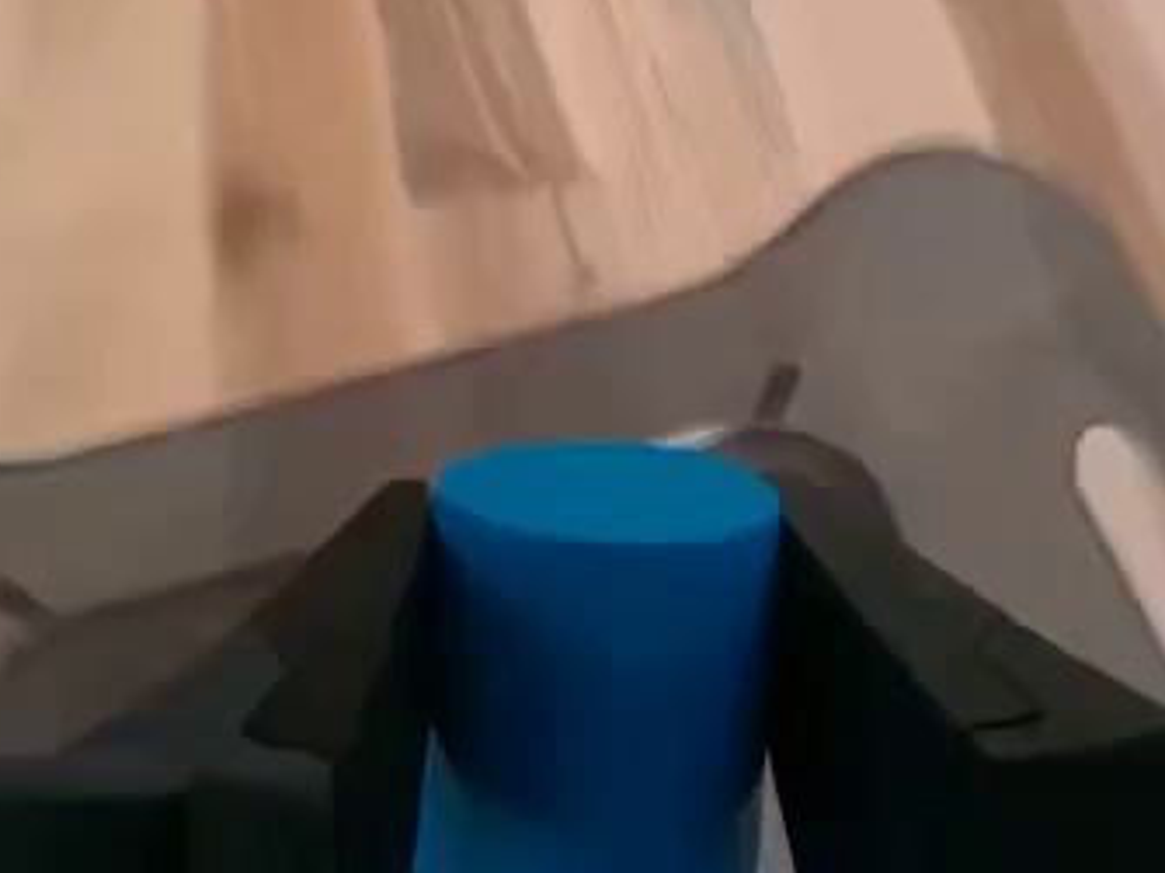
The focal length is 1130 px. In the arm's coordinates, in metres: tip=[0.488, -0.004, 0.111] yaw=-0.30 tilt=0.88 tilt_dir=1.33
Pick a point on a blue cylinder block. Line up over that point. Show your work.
Blue cylinder block: at (603, 648)
Spot straight below the gripper: (569, 532)
Offset right in the image: about 0.002 m
Offset up in the image: about -0.016 m
Image right, in the arm's axes = (cos(yaw), sin(yaw)) = (cos(-0.30), sin(-0.30)) = (0.955, -0.296)
Image up, in the arm's axes = (-sin(yaw), cos(yaw)) = (0.296, 0.955)
Move = offset right * image right + offset up * image up = 0.002 * (0.955, -0.296) + (-0.016) * (0.296, 0.955) = (-0.003, -0.016) m
Target = tip + move = (0.488, -0.004) + (-0.003, -0.016) = (0.485, -0.020) m
Distance to move = sqrt((-0.003)^2 + (-0.016)^2) = 0.016 m
Lined up before the move (within 0.02 m)? 0.016 < 0.02, so yes
